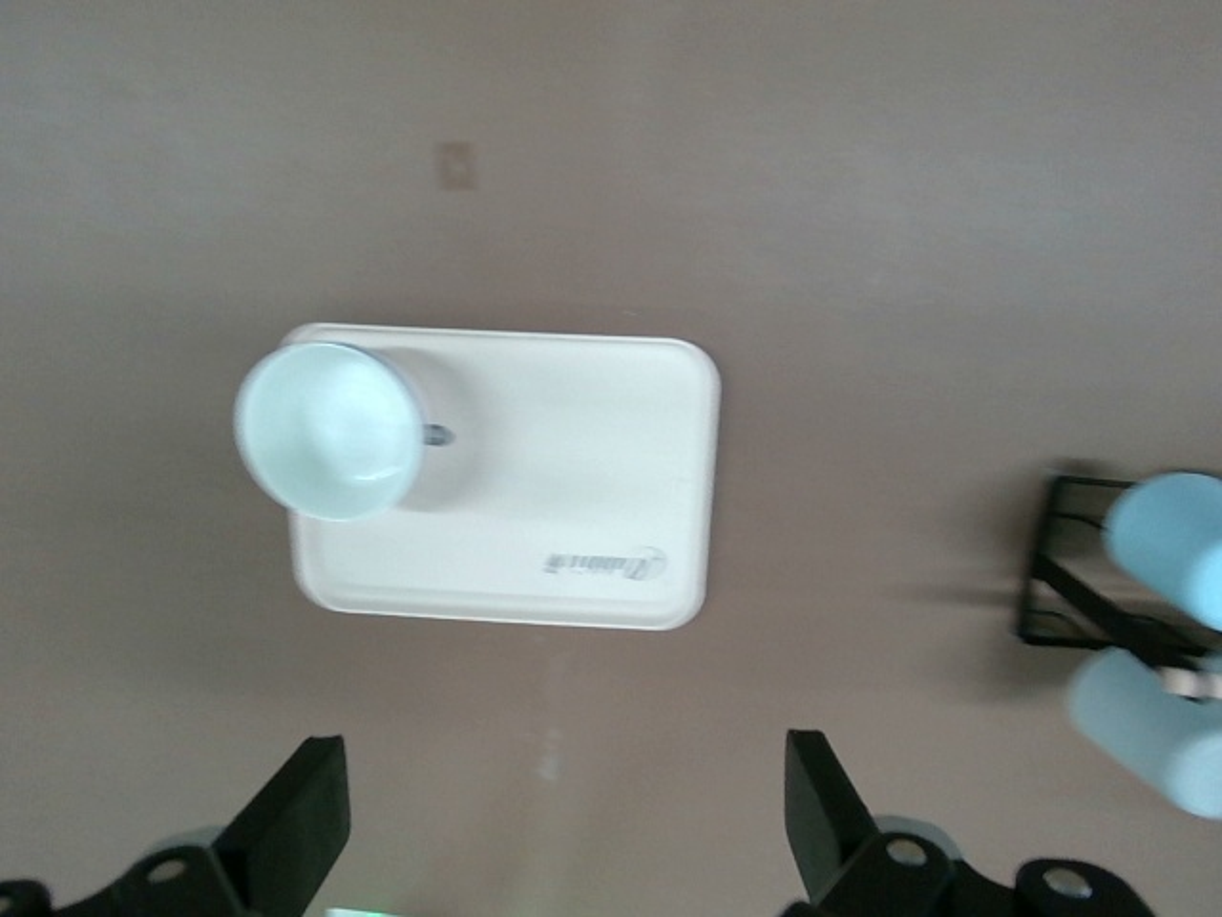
Question: The light blue cup near (329, 421) — how wide is it in reality?
Answer: 4.8 inches.

